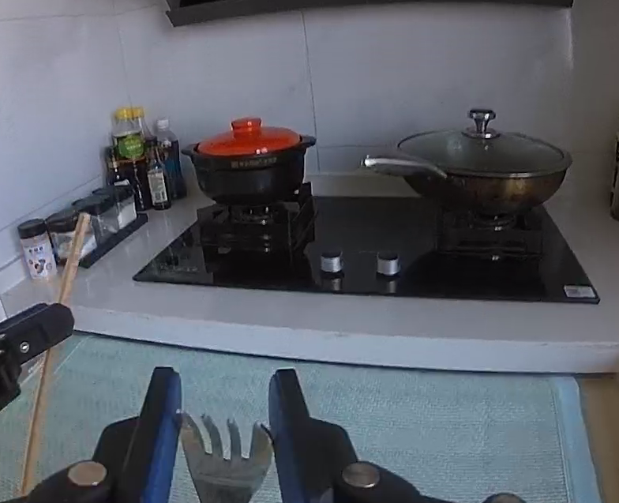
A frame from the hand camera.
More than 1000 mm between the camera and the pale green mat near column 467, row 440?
nope

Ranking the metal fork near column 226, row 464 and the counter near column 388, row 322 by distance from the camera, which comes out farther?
the counter

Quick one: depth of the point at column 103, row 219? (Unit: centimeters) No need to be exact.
90 cm

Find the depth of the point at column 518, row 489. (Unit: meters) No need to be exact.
0.42 m

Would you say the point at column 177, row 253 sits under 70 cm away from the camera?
nope

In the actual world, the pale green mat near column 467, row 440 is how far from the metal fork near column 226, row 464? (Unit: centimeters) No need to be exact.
46 cm

